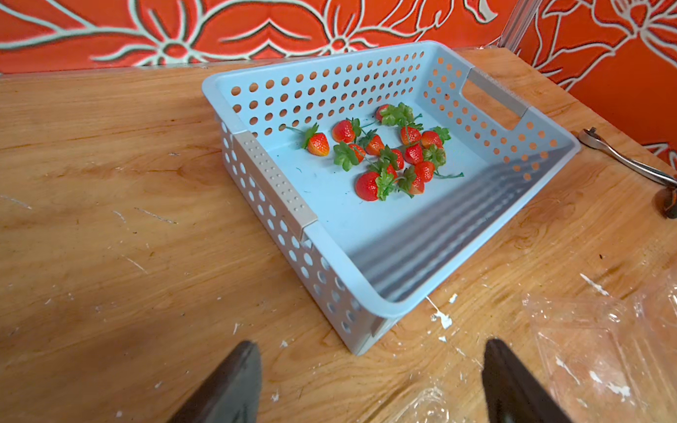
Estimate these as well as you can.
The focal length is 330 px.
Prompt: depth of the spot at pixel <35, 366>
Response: 8.0 inches

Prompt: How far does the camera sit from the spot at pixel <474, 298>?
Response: 10.9 inches

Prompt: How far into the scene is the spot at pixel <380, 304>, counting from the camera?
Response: 6.6 inches

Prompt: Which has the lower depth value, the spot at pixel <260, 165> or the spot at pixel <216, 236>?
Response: the spot at pixel <260, 165>

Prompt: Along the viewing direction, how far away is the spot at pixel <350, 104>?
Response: 14.3 inches

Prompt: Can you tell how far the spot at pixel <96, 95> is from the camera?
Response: 13.1 inches

